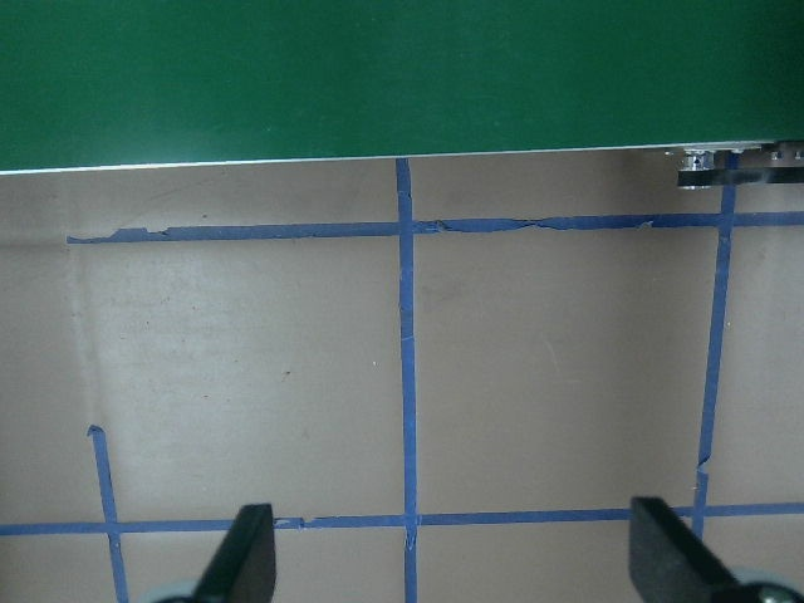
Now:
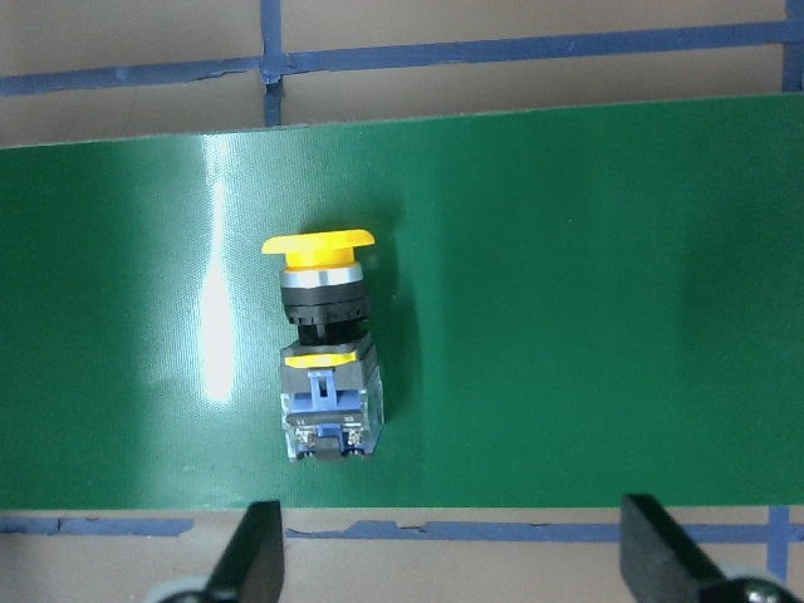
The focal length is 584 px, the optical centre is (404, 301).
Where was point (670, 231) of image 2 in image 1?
out of view
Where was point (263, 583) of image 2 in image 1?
on the gripper
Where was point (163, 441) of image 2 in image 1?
out of view
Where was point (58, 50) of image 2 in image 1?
out of view
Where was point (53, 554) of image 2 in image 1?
out of view
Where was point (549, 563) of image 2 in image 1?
[259, 259]
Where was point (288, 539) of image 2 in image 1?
[71, 249]
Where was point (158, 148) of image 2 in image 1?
out of view
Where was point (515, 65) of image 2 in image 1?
out of view
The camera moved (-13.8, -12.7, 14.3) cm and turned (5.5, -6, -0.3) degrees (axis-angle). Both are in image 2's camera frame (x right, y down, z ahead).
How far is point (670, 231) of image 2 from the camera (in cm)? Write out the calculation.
Match in image 1: out of view, so can't triangulate
Depth ≈ 21.3 cm
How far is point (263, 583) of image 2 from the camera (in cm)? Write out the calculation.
Match in image 1: it moves with the camera, so can't triangulate
Depth ≈ 12.7 cm
